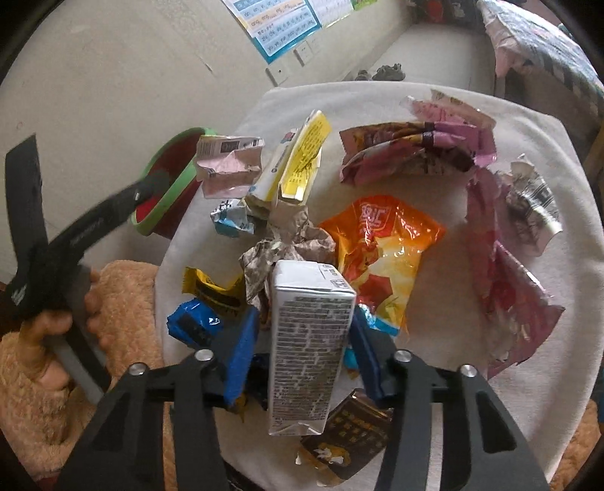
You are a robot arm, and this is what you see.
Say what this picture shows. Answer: A black gripper is positioned around a white box among crumpled snack wrappers and empty packaging on a pale round surface.
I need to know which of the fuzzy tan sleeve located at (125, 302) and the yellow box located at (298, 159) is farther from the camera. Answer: The fuzzy tan sleeve.
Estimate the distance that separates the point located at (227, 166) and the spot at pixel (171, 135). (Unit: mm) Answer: Approx. 459 millimetres.
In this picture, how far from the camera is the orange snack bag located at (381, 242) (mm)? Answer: Approx. 166 millimetres.
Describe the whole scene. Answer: A pale round surface is strewn with crumpled wrappers and packaging in pink, orange, yellow and blue, with a white printed box between black gripper jaws. A hand and a fuzzy tan sleeve are at the left, near a red and green container. A plain wall with posters and part of a bed are in the background.
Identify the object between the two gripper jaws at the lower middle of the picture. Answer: It is a white box with small printed text on its side.
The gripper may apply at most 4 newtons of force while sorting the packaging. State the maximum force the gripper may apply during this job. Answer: The gripper may apply at most 4 newtons.
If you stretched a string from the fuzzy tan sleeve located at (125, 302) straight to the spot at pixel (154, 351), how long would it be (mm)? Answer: Approx. 80 millimetres.
